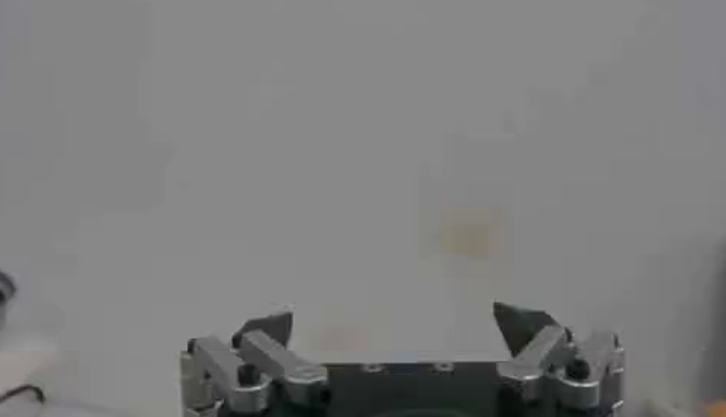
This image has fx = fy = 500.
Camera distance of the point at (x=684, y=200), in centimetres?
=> 64.1cm or so.
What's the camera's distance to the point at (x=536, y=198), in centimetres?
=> About 63.6cm from the camera.
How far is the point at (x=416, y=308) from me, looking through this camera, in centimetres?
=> That's 63.8cm.
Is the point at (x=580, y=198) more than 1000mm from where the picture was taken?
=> No
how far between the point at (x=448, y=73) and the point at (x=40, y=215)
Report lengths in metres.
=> The distance is about 0.569m.
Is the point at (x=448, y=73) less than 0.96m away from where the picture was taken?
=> Yes
